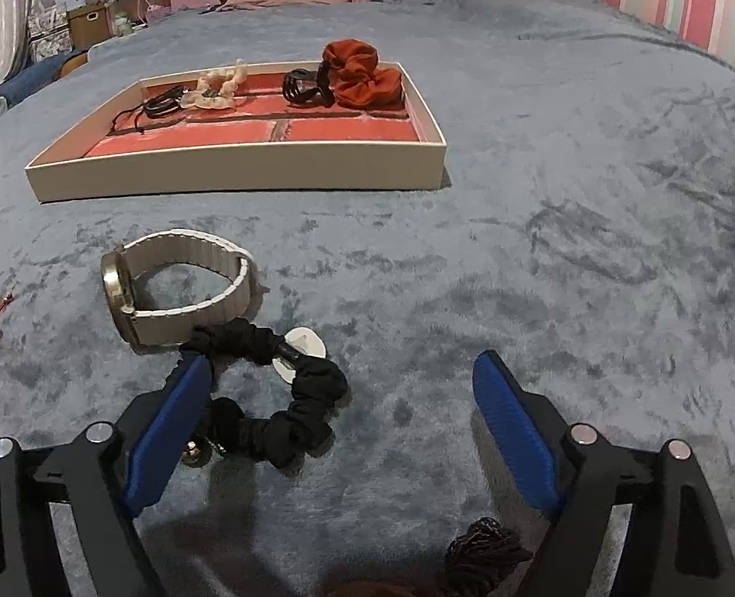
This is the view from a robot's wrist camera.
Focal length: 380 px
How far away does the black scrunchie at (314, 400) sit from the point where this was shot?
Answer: Around 13.5 centimeters.
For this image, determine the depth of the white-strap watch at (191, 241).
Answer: Around 18.0 centimeters.
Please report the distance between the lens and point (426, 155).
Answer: Around 22.5 centimeters.
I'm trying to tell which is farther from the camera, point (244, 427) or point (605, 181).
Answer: Point (605, 181).
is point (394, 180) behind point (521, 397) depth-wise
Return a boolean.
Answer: True
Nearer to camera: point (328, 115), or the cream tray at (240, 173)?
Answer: The cream tray at (240, 173).
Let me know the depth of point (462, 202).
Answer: Around 23.1 centimeters.
